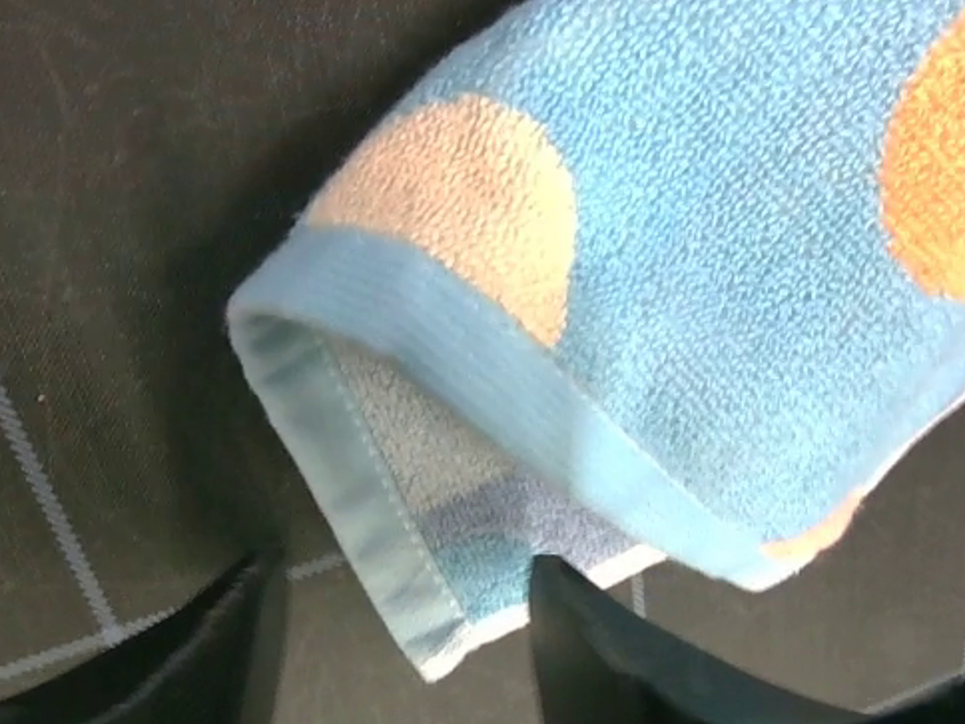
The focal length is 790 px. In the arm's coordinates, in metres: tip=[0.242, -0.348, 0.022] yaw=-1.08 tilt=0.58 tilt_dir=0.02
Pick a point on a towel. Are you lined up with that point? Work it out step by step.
Towel: at (648, 280)
Where the gripper would land: (405, 574)
Gap right in the image ≈ 0.030 m
Gap up in the image ≈ 0.056 m
Image right, in the arm's axes = (cos(yaw), sin(yaw)) = (cos(-1.08), sin(-1.08)) = (0.471, -0.882)
Image up, in the arm's axes = (-sin(yaw), cos(yaw)) = (0.882, 0.471)
Move = gap right * image right + gap up * image up = 0.030 * (0.471, -0.882) + 0.056 * (0.882, 0.471) = (0.064, 0.000) m
Goal = tip + move = (0.242, -0.348) + (0.064, 0.000) = (0.306, -0.348) m
Length of the move = sqrt(0.064^2 + 0.000^2) = 0.064 m
Lined up (within 0.02 m)? 0.064 >= 0.02, so no
